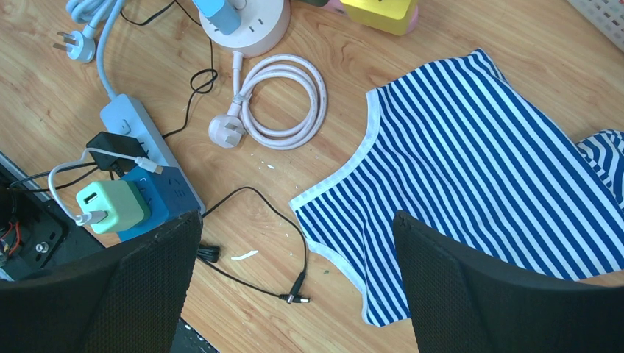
Prompt: Farther from the gripper's fingertips: the green charger or the striped garment near (464,159)?
Response: The striped garment

Prompt: Quick check: is the blue block near (163,187) more than 37 cm away from the fingertips on the gripper, as the crow flies? True or false?
Response: False

